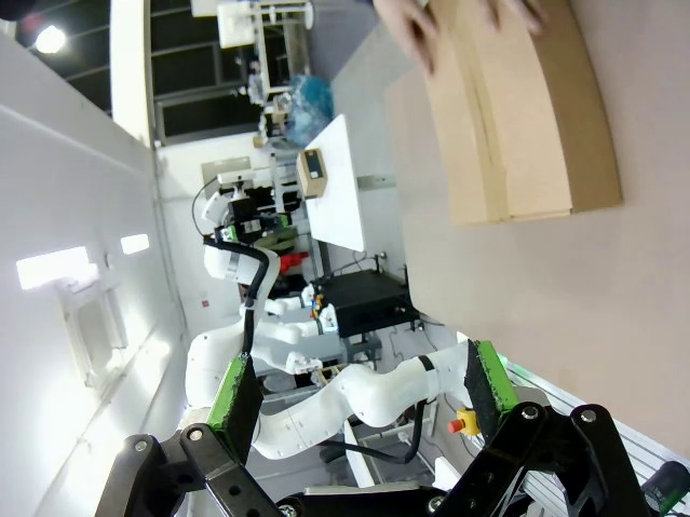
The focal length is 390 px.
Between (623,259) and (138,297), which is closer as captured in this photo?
(623,259)

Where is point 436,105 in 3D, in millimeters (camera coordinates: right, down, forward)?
(141, -237, 567)

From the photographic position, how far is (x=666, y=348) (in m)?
0.341

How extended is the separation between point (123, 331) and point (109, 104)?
3394mm

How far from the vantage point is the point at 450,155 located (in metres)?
0.566

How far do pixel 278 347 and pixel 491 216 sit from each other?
93.80 inches

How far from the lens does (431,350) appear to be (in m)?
2.903

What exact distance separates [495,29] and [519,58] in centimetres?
5.5

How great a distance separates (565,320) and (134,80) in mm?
5738

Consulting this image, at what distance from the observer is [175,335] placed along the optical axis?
15.629 ft

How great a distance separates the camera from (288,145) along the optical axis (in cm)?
491.8

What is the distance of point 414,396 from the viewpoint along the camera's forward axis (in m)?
0.880

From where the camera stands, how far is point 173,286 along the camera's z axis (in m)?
5.261

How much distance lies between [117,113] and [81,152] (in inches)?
91.90

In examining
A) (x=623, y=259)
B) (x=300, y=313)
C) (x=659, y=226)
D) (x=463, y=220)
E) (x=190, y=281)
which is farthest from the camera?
(x=190, y=281)

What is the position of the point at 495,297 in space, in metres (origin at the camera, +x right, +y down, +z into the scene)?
(0.279, 0.071, 0.697)

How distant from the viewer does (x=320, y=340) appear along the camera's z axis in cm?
282.1

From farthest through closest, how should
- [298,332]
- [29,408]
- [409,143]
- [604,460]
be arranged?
[298,332]
[29,408]
[409,143]
[604,460]

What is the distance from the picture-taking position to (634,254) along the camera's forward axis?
1.246 feet

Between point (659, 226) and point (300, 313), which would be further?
point (300, 313)

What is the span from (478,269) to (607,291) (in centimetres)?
31.3

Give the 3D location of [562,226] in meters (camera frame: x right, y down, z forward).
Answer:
(0.306, -0.047, 0.499)

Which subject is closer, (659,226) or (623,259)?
(659,226)
